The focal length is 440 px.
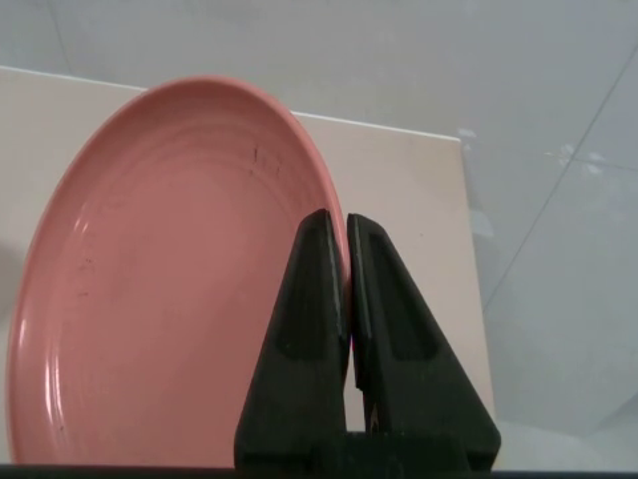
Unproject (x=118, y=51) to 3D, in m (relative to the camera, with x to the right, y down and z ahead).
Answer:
(-0.300, -0.282, 0.640)

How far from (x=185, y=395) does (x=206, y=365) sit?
0.047ft

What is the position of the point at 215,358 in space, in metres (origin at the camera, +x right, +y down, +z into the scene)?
(-0.038, 0.043, 0.157)

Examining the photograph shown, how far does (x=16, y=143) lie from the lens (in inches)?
22.68

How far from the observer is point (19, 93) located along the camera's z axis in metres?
0.656

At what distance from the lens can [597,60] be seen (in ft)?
1.815

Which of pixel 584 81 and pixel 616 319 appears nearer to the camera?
pixel 584 81

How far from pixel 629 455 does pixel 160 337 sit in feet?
4.867

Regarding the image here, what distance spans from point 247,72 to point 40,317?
20.07 inches

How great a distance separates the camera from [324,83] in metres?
0.626

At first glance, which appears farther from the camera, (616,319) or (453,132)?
(616,319)

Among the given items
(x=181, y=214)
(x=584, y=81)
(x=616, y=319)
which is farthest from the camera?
(x=616, y=319)

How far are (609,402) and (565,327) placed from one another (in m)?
0.323

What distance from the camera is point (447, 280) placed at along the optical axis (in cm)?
49.6

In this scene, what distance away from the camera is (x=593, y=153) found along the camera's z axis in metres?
0.638

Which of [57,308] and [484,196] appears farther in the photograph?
[484,196]

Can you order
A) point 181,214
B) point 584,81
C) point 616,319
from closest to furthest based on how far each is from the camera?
point 181,214 < point 584,81 < point 616,319

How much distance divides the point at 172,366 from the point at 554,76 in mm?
605

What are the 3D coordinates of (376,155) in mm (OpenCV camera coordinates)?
(80, -119, 616)

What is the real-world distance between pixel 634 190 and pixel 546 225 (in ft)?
0.423

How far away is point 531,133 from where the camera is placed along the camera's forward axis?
2.071ft

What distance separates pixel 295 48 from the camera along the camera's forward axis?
23.59 inches

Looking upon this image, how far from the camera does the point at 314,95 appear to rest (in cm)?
64.1
